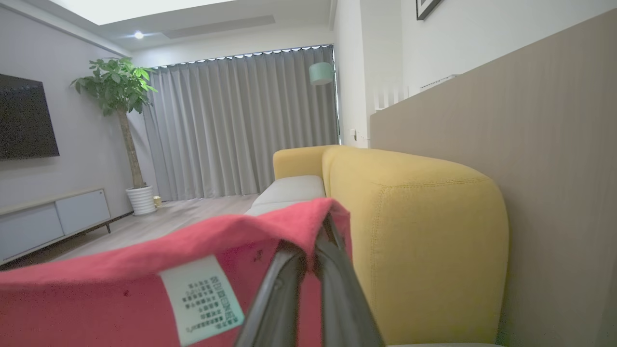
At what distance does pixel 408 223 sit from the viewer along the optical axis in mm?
463

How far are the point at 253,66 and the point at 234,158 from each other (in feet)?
4.691

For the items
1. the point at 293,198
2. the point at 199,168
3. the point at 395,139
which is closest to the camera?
the point at 395,139

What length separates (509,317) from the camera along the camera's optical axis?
502 mm

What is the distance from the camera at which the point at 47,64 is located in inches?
90.23

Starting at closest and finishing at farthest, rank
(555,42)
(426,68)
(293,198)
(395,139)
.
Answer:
(555,42) < (395,139) < (426,68) < (293,198)

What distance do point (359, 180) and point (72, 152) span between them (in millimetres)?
3350

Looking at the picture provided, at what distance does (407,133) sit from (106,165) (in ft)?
11.691

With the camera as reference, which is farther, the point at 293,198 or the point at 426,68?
the point at 293,198

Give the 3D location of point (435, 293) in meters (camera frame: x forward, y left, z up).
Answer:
(0.483, -0.260, -0.208)

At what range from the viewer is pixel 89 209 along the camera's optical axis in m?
2.292

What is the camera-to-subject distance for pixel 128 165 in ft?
10.888

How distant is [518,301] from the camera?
47.6 cm

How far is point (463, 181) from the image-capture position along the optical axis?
46.2 cm

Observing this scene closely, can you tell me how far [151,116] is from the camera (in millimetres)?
3753

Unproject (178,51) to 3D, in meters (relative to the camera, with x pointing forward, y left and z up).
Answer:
(3.538, 1.987, 2.156)

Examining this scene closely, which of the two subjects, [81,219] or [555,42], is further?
[81,219]

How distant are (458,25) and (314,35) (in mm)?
2961

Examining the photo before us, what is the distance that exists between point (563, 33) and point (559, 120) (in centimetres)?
13.6

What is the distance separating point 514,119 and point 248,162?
366.8 cm

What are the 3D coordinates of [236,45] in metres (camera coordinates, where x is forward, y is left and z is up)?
(3.500, 1.080, 2.210)

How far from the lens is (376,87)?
5.542 feet
